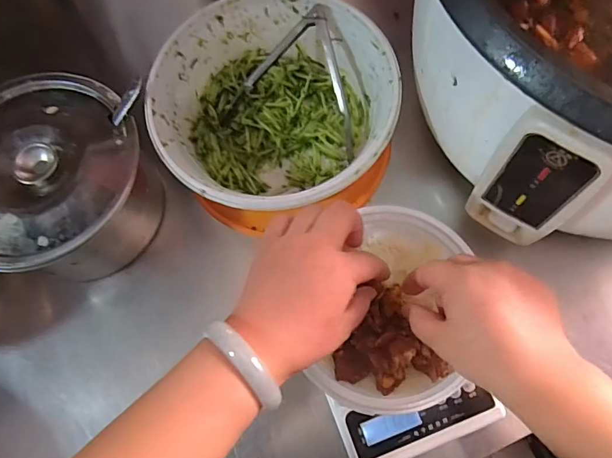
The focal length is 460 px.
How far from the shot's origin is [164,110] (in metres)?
0.47

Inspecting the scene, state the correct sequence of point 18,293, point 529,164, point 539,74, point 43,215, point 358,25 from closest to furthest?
point 539,74, point 529,164, point 43,215, point 358,25, point 18,293

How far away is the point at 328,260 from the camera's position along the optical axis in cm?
29.8

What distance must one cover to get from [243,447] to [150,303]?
183 millimetres

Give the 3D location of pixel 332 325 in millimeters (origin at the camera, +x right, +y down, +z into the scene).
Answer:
(18, 62, 296)

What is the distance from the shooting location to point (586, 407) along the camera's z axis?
9.41 inches

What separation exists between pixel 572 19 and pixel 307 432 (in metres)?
0.43

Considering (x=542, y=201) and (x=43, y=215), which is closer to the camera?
(x=542, y=201)

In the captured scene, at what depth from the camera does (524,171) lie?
340 mm

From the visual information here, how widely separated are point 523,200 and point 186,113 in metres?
0.35

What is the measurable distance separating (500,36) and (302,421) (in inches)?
14.56

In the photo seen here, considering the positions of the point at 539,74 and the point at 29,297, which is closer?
the point at 539,74

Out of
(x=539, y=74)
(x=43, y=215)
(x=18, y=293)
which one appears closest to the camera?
(x=539, y=74)

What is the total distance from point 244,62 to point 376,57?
0.529ft

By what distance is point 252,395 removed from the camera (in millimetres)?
271

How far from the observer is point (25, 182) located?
1.424ft

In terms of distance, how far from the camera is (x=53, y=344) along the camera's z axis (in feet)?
1.62

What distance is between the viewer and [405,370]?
1.227 ft

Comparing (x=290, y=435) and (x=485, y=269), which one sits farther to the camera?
(x=290, y=435)

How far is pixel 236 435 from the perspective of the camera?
26.6 centimetres

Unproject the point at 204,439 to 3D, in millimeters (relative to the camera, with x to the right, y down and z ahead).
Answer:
(-55, 116, 254)

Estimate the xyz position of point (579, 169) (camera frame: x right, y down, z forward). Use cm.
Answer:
(18.5, -4.0, 30.3)

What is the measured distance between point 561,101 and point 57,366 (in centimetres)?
51.3
